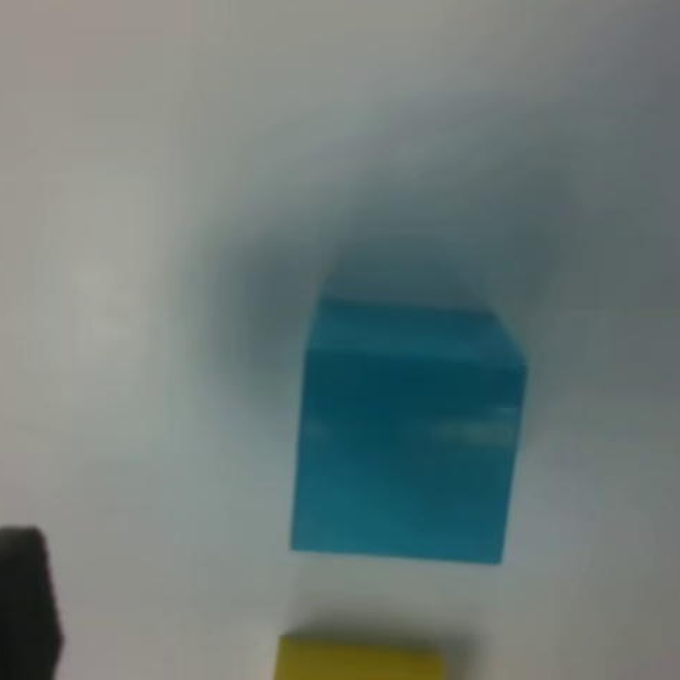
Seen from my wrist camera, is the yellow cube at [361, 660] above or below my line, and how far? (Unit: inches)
down by 2.9

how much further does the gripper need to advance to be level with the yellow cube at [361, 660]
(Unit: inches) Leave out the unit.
2.4

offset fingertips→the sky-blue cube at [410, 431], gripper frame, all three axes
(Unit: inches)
right by 0.3, up by 0.1 and forward by 1.4

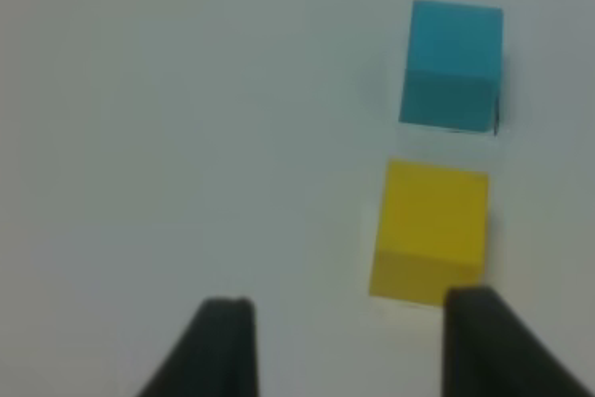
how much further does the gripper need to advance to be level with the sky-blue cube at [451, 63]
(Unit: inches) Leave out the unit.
11.3

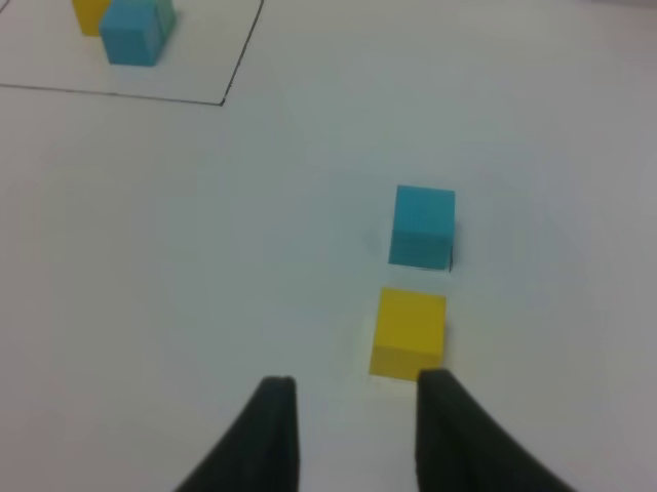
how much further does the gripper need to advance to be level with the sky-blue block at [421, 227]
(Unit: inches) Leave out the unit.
11.3

